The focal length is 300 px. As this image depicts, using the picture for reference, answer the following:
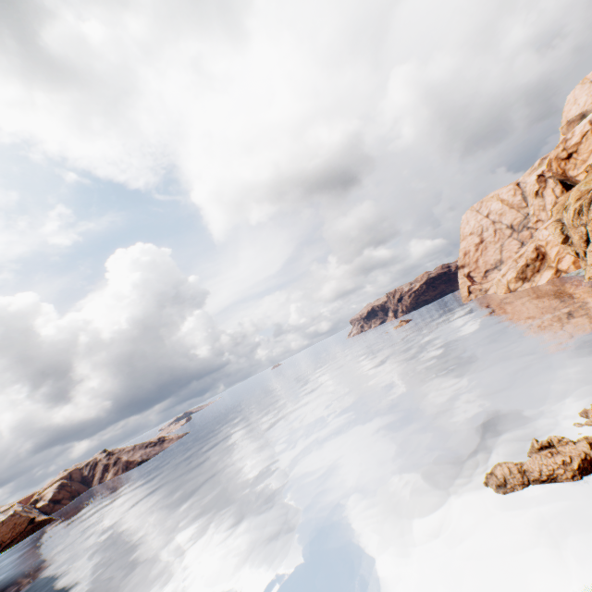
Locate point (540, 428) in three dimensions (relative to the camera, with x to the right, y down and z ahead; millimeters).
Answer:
(16518, 8962, 19984)

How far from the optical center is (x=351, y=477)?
26.0m

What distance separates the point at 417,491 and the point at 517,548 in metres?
7.26

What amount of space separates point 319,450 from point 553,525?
25456 millimetres

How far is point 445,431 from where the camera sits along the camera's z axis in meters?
25.7

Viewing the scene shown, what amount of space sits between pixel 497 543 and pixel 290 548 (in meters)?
13.5

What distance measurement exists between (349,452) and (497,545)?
60.2 ft

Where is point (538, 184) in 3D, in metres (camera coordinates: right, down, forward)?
(59.88, -27.49, 73.00)

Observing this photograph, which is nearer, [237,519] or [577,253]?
[237,519]

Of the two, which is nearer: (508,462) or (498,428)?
(508,462)

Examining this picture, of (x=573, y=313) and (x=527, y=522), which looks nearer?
(x=527, y=522)

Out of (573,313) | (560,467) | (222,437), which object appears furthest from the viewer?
(222,437)

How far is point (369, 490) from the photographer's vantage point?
74.9 ft

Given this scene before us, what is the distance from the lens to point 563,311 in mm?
40406

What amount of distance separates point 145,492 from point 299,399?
37579 mm

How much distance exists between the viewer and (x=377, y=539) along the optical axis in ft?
58.1

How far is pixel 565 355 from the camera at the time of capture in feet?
91.9

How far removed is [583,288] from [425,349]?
1016 inches

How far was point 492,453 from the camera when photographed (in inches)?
785

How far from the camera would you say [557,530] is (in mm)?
13117

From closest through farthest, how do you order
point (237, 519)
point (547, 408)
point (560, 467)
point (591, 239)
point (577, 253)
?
point (560, 467), point (547, 408), point (237, 519), point (591, 239), point (577, 253)

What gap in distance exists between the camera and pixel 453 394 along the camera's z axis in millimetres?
32156

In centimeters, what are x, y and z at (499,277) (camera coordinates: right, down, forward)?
(5297, -468, 7688)
